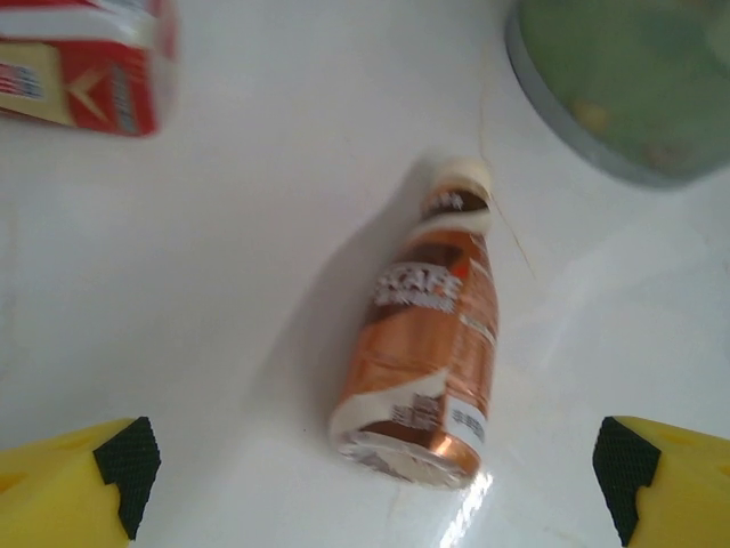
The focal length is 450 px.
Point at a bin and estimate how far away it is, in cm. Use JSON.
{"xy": [616, 93], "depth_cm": 29.0}
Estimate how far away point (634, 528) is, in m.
0.080
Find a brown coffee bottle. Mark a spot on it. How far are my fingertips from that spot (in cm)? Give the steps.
Where the fingertips would meet: pixel (373, 440), depth ≈ 9.4 cm
Brown coffee bottle: pixel (428, 344), depth ≈ 16.8 cm
Ahead = object depth − fingertip depth = 16.8 − 9.4 = 7.4 cm
Right of the fingertips ≈ 2.2 cm
Down from the fingertips ≈ -0.8 cm
Total distance = √(ahead² + right² + down²) = √(7.4² + 2.2² + (-0.8)²) = 7.8 cm
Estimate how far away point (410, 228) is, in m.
0.253
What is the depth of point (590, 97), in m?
0.301
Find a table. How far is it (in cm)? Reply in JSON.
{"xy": [229, 287], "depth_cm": 20.9}
